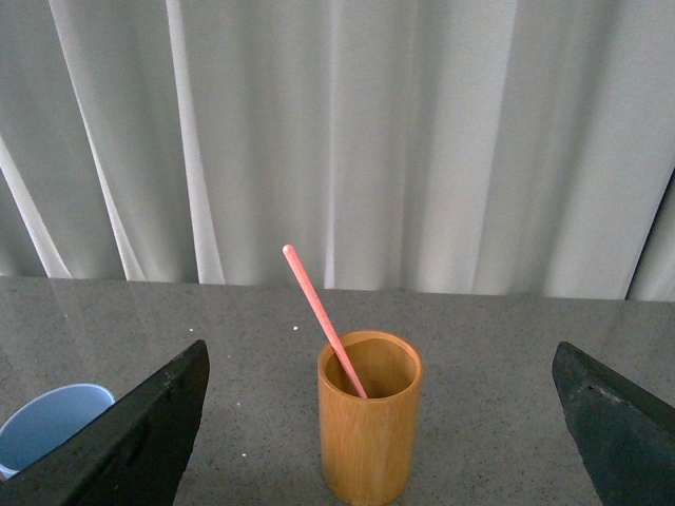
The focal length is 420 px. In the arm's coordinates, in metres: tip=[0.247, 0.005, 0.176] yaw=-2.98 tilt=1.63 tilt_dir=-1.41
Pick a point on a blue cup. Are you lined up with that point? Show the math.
Blue cup: pixel (46, 427)
Going straight down, the gripper lands: below the image
Offset right in the image ≈ -0.246 m
Offset up in the image ≈ 0.154 m
Image right, in the arm's axes = (cos(yaw), sin(yaw)) = (cos(-2.98), sin(-2.98)) = (-0.987, -0.161)
Image up, in the arm's axes = (-sin(yaw), cos(yaw)) = (0.161, -0.987)
Move = offset right × image right + offset up × image up = -0.246 × (-0.987, -0.161) + 0.154 × (0.161, -0.987) = (0.268, -0.112) m
Target = tip + move = (0.247, 0.005) + (0.268, -0.112) = (0.515, -0.107) m
Length of the move = √(0.268² + (-0.112)²) = 0.290 m
Lined up (within 0.02 m)? 0.290 ≥ 0.02, so no
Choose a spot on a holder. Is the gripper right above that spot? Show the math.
Holder: pixel (368, 423)
Going straight down, the gripper lands: below the image
Offset right in the image ≈ 0.008 m
Offset up in the image ≈ 0.136 m
Image right, in the arm's axes = (cos(yaw), sin(yaw)) = (cos(-2.98), sin(-2.98)) = (-0.987, -0.161)
Image up, in the arm's axes = (-sin(yaw), cos(yaw)) = (0.161, -0.987)
Move = offset right × image right + offset up × image up = 0.008 × (-0.987, -0.161) + 0.136 × (0.161, -0.987) = (0.014, -0.136) m
Target = tip + move = (0.247, 0.005) + (0.014, -0.136) = (0.261, -0.131) m
Length of the move = √(0.014² + (-0.136)²) = 0.137 m
Lined up (within 0.02 m)? 0.137 ≥ 0.02, so no
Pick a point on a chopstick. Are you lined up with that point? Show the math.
Chopstick: pixel (323, 317)
Going straight down, the gripper lands: below the image
Offset right in the image ≈ -0.025 m
Offset up in the image ≈ 0.197 m
Image right, in the arm's axes = (cos(yaw), sin(yaw)) = (cos(-2.98), sin(-2.98)) = (-0.987, -0.161)
Image up, in the arm's axes = (-sin(yaw), cos(yaw)) = (0.161, -0.987)
Move = offset right × image right + offset up × image up = -0.025 × (-0.987, -0.161) + 0.197 × (0.161, -0.987) = (0.056, -0.190) m
Target = tip + move = (0.247, 0.005) + (0.056, -0.190) = (0.303, -0.185) m
Length of the move = √(0.056² + (-0.190)²) = 0.198 m
Lined up (within 0.02 m)? 0.198 ≥ 0.02, so no
